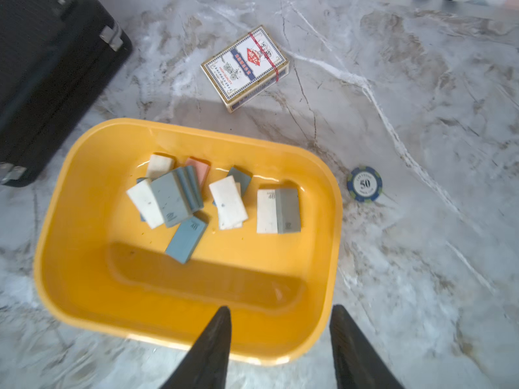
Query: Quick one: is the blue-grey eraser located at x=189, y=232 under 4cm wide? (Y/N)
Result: Y
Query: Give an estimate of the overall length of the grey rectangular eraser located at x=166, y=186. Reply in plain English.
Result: It's about 4.5cm long.
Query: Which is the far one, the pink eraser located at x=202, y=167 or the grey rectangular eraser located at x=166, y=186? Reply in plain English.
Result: Farther: the pink eraser
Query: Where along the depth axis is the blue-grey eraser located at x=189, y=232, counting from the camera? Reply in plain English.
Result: About 22.9cm.
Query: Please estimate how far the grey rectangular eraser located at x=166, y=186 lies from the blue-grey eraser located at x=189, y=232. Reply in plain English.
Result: It's about 5.1cm.
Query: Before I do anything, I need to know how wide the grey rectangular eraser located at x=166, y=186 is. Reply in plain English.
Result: 2.6cm or so.
